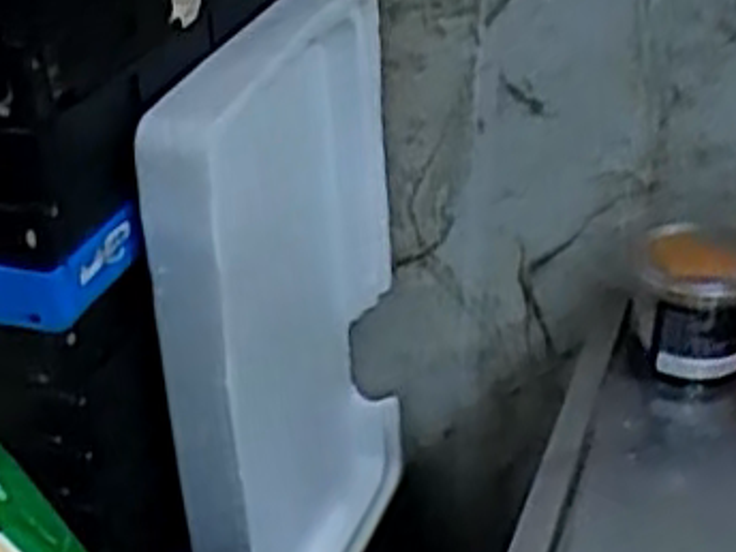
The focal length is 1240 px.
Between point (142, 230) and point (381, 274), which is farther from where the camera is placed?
point (381, 274)

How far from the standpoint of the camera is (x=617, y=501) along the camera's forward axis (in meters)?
0.791

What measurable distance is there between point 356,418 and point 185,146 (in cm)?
44.7

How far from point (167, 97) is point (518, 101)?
0.352 meters

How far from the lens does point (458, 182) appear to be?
1021mm

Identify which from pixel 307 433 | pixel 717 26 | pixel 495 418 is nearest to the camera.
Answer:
pixel 717 26

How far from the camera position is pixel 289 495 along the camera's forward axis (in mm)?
974

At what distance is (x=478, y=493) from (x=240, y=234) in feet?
1.446

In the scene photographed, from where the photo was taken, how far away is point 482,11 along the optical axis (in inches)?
37.22

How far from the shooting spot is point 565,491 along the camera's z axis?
2.519ft

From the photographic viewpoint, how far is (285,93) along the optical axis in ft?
2.660

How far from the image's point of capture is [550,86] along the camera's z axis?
974mm

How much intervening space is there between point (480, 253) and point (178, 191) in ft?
1.304

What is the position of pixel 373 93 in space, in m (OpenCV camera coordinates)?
(0.004, -0.144, 0.983)

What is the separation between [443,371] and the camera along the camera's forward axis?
3.655 feet

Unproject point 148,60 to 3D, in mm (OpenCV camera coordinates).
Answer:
(-126, -124, 709)

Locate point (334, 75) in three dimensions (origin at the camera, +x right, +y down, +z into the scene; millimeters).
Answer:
(-25, -148, 922)

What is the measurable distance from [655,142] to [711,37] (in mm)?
87

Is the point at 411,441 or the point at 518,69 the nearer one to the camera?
the point at 518,69

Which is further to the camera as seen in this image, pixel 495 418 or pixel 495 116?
pixel 495 418

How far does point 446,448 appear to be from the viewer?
114.5 centimetres

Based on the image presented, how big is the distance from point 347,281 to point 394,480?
0.223 metres

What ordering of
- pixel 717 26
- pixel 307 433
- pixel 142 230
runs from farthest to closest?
1. pixel 307 433
2. pixel 717 26
3. pixel 142 230
